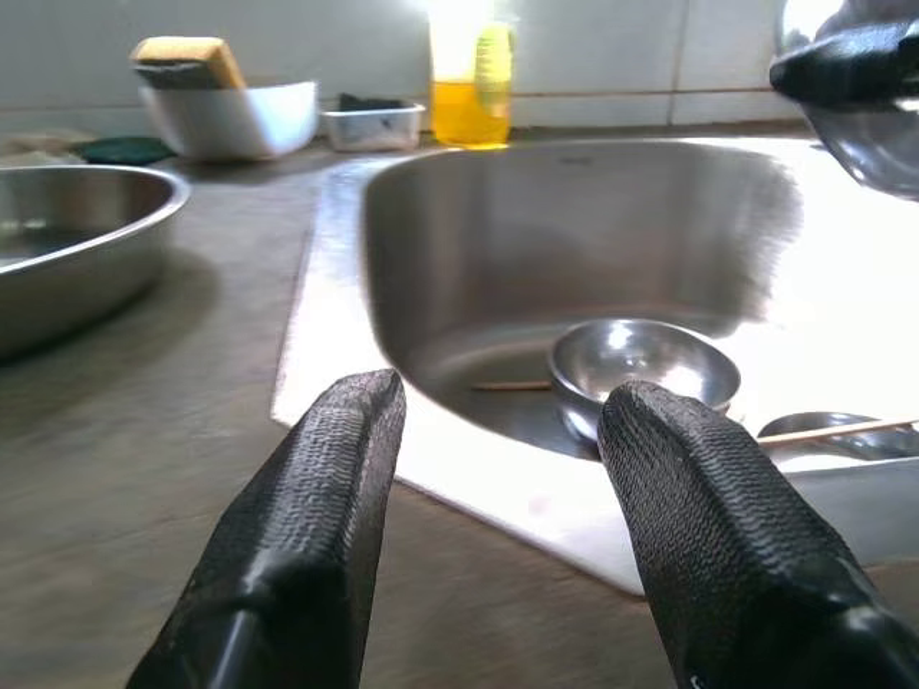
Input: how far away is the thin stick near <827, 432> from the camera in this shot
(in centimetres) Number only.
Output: 42
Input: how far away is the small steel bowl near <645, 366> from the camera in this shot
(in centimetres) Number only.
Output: 48
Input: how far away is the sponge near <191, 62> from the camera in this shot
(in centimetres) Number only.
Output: 40
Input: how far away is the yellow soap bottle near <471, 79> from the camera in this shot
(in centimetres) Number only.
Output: 48
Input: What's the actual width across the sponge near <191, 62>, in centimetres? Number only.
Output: 3
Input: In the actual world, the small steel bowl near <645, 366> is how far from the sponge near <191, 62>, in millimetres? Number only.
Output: 409
